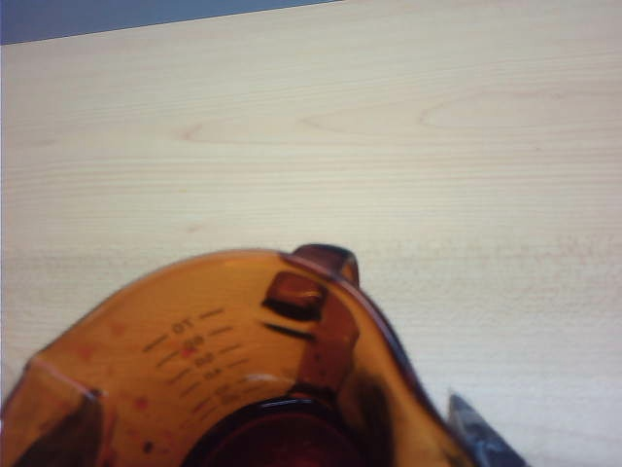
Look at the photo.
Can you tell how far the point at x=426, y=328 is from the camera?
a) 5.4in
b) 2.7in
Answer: a) 5.4in
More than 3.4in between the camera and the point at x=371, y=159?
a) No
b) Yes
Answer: b) Yes
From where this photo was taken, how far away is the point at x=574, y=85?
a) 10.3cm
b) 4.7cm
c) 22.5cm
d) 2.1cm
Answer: c) 22.5cm
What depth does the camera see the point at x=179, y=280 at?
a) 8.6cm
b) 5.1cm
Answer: a) 8.6cm
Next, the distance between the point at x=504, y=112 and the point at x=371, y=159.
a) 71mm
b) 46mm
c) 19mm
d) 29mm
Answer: a) 71mm
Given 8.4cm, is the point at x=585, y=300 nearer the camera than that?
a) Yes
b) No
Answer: b) No
